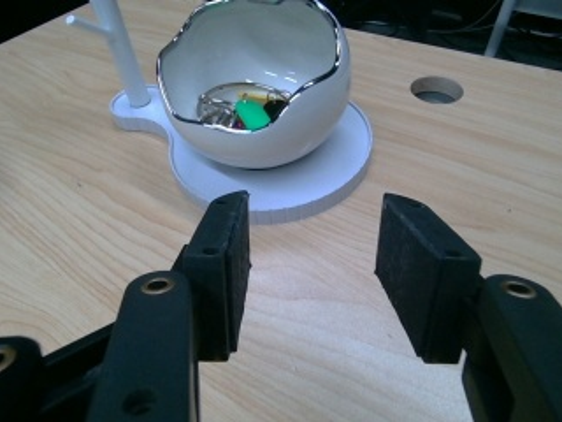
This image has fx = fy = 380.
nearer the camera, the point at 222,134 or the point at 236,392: the point at 236,392
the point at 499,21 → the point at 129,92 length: 59 in
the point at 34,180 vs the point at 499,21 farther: the point at 499,21
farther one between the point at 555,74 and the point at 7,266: the point at 555,74
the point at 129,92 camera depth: 14 in
